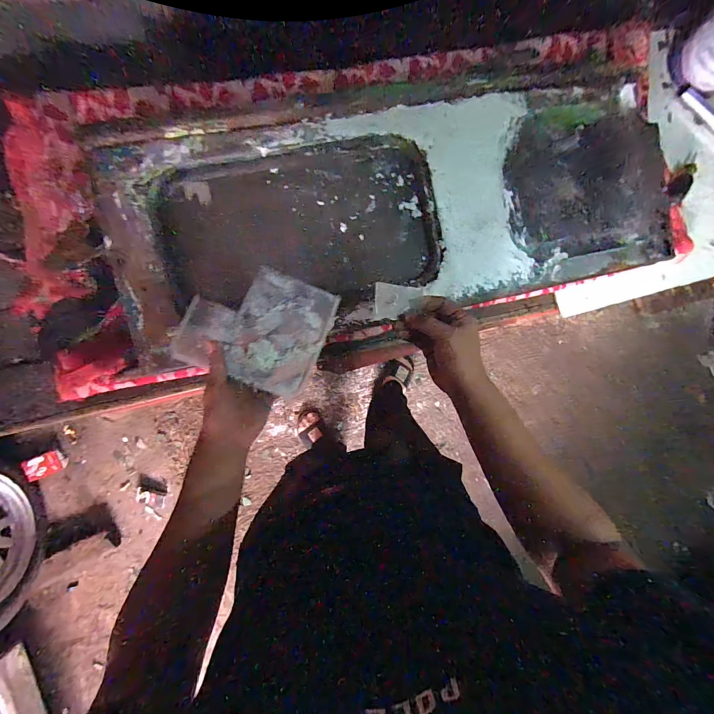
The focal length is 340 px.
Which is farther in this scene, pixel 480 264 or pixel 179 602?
pixel 480 264

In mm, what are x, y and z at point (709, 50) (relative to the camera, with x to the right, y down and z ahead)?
(698, -607, 678)

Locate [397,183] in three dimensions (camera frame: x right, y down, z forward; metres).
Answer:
(0.072, -0.305, 0.600)

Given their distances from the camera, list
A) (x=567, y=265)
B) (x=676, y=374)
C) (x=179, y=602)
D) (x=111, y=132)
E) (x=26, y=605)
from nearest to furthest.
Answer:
(x=179, y=602) → (x=111, y=132) → (x=567, y=265) → (x=26, y=605) → (x=676, y=374)

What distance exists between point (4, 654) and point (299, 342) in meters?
1.464

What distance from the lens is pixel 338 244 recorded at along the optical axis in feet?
1.979

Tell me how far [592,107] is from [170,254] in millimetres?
786

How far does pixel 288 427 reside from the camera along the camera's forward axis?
1262 millimetres

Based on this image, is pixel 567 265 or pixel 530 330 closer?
pixel 567 265

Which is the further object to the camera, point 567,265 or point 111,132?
point 567,265

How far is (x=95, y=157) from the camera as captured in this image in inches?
19.98

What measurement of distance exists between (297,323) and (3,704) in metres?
1.492

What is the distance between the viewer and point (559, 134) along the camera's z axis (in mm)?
621

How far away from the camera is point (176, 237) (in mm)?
547

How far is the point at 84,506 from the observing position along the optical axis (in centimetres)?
131.0

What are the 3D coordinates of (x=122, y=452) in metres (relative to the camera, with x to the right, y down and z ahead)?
(-0.883, 0.358, 1.288)

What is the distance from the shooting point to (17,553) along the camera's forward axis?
112.5cm

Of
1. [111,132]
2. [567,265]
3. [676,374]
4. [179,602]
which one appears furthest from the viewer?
[676,374]

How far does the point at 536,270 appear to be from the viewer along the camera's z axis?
627 mm

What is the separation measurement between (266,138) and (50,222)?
388mm

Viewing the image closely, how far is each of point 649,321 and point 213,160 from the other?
1.794 metres

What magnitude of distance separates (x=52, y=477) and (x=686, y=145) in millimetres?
2089

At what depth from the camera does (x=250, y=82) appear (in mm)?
620
